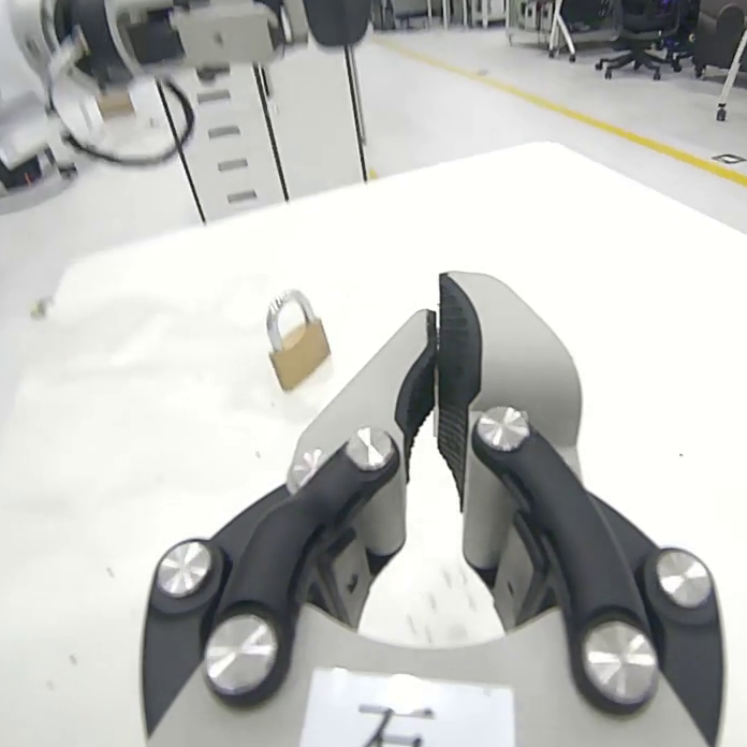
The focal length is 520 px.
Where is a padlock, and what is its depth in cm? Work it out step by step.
Pixel: (297, 351)
Edges: (272, 347), (323, 327)
Span in the image = sqrt((323 - 272)^2 + (347 - 327)^2) = 55 px
Physical span: about 3.9 cm
Depth = focal length * physical span / span in the image = 520 * 3.9 / 55 = 36.9 cm
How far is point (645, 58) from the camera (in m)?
4.118
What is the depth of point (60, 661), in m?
0.216
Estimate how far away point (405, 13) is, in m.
5.938
